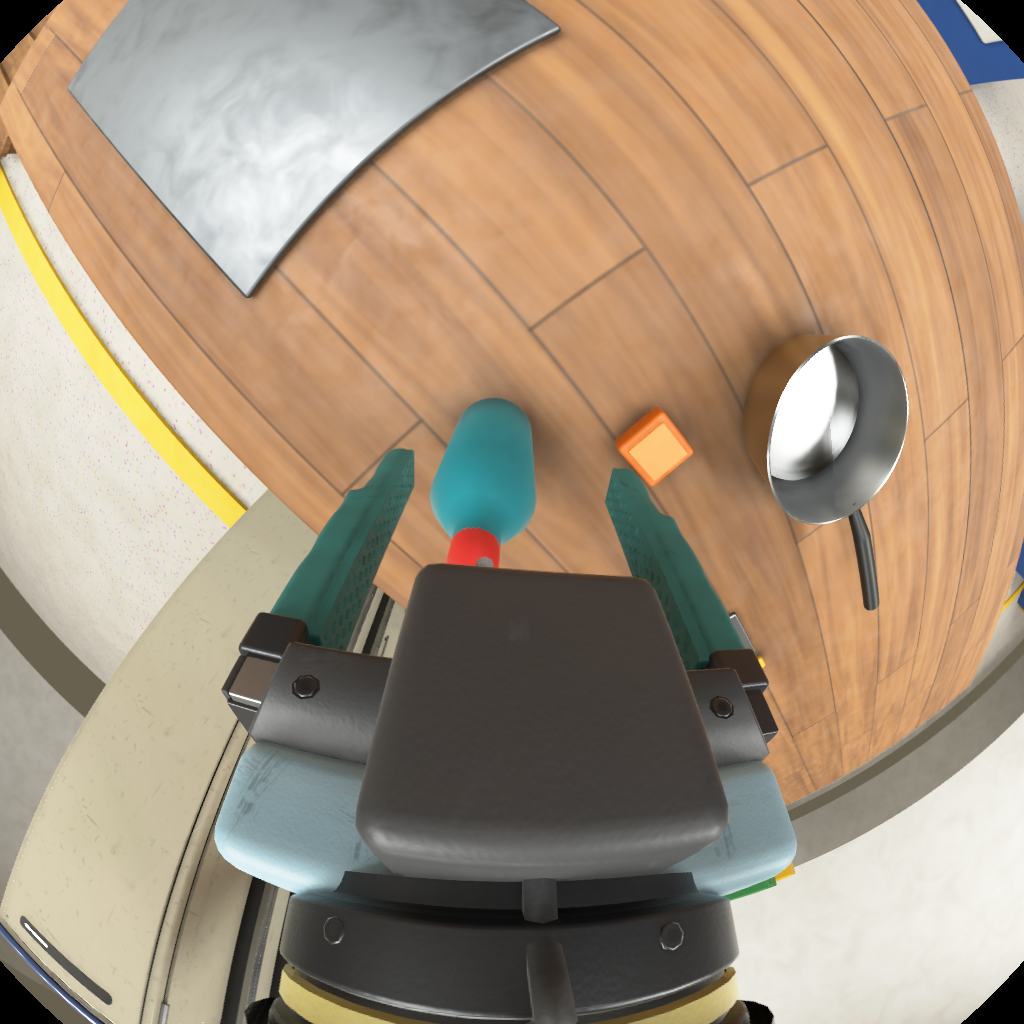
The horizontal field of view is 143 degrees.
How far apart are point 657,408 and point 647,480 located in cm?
6.5

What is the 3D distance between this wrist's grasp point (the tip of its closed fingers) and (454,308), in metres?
0.203

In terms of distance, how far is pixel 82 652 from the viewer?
2.359 meters

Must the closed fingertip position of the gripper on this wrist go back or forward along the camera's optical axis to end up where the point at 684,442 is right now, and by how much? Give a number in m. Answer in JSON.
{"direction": "forward", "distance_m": 0.163}

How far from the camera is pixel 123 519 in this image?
4.784ft

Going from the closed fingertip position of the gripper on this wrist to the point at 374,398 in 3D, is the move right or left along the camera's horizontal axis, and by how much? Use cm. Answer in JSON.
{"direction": "left", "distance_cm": 12.1}

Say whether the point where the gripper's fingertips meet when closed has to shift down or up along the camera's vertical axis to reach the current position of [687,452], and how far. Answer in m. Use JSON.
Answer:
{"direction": "up", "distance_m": 0.037}

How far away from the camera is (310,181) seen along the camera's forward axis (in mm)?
227

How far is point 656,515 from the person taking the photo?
0.432ft

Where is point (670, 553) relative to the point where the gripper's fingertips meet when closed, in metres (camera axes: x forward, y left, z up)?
(-0.055, -0.046, -0.027)

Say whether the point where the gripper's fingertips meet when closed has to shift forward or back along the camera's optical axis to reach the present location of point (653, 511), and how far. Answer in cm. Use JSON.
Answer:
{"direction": "back", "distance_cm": 3.4}

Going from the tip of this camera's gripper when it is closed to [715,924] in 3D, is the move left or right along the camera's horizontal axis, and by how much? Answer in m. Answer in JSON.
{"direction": "right", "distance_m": 0.022}

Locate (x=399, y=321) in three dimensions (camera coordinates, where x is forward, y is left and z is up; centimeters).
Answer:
(30.4, 9.2, 15.7)

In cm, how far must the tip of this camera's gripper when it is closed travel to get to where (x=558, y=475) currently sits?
21.2

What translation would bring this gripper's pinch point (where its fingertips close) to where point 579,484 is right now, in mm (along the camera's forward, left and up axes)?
(212, -63, 11)

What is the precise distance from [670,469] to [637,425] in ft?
0.163

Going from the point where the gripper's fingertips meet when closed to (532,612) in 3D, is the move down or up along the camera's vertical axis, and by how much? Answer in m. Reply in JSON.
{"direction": "down", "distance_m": 0.026}

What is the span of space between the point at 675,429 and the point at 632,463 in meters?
0.048

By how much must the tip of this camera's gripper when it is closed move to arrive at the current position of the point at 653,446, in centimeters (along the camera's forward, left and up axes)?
(16.3, -12.0, 4.1)

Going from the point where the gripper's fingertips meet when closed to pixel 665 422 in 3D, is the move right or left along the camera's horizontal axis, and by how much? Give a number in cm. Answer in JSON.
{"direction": "right", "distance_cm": 12.9}
